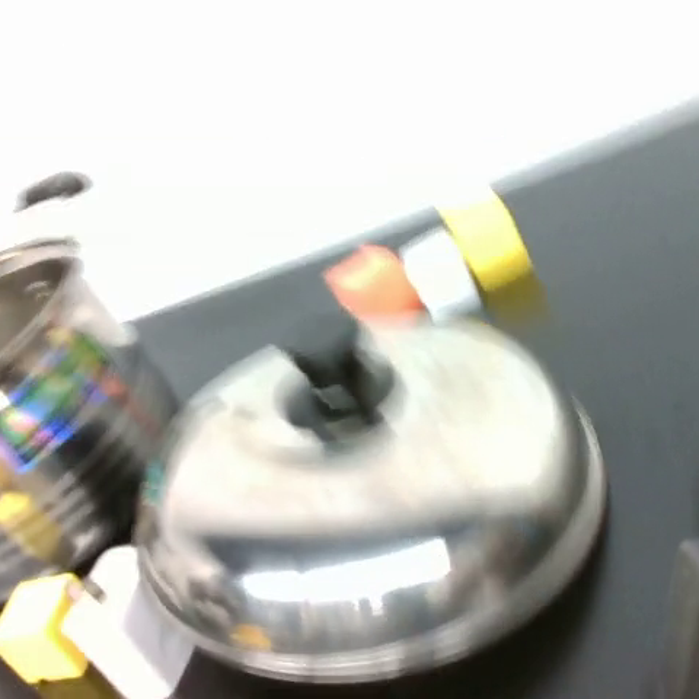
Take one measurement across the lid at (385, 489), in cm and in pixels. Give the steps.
Actual span: about 18.9 cm
Edge pixels: (173, 617), (555, 387)
Span in the image = sqrt((555 - 173)^2 + (617 - 387)^2) = 446 px
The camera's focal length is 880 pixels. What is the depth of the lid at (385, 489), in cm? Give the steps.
Depth = focal length * actual span / span in the image = 880 * 18.9 / 446 = 37.3 cm
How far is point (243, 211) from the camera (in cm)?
72.1
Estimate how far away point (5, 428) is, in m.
0.448
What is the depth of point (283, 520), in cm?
34.6
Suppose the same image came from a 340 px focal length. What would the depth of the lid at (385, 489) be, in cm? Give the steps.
Depth = focal length * actual span / span in the image = 340 * 18.9 / 446 = 14.4 cm
